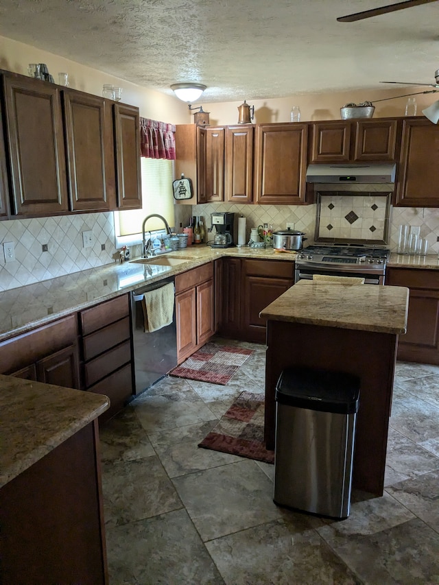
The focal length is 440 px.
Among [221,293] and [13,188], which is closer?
[13,188]

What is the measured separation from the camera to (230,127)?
4.67 m

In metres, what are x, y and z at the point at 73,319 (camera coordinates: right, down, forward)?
(-0.86, 0.16, 2.62)

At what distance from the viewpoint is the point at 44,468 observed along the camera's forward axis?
4.06 ft

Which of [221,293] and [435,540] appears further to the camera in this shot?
[221,293]

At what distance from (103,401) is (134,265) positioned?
8.44 feet

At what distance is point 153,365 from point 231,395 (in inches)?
26.1

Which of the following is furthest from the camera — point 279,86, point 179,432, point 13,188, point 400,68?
point 279,86

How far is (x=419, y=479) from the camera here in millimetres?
2506

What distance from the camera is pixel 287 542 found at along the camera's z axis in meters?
2.04

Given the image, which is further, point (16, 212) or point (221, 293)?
point (221, 293)

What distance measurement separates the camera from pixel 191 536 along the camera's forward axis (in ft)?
6.83

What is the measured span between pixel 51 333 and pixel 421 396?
281cm

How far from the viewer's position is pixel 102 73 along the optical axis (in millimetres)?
3676

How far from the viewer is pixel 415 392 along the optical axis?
3.60 m

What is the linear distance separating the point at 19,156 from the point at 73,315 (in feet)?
3.08

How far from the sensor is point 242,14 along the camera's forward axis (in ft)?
7.89

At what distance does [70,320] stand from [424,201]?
11.0ft

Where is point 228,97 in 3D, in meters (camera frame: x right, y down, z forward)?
(0.09, -2.08, 4.72)

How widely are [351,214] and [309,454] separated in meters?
3.19

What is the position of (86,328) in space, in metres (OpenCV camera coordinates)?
(-0.81, 0.22, 2.72)

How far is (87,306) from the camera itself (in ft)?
8.87

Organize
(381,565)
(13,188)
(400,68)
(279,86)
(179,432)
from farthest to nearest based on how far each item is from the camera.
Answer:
(279,86) > (400,68) > (179,432) > (13,188) > (381,565)
